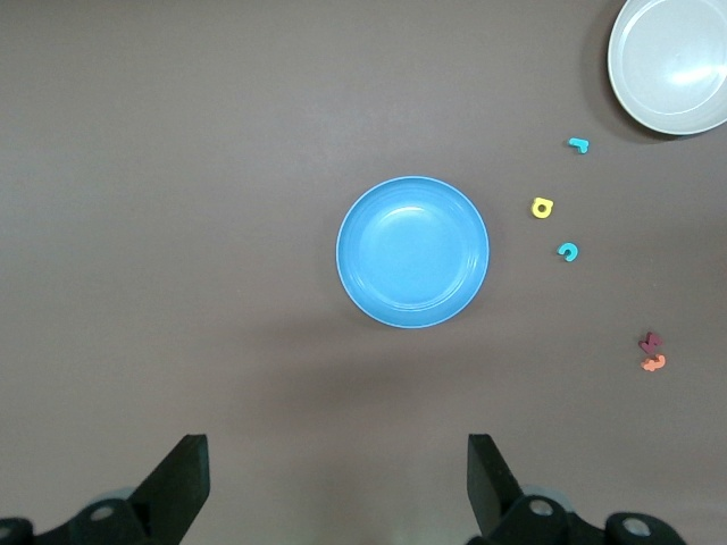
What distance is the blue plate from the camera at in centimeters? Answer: 58.4
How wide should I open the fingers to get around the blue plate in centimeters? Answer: 19.6
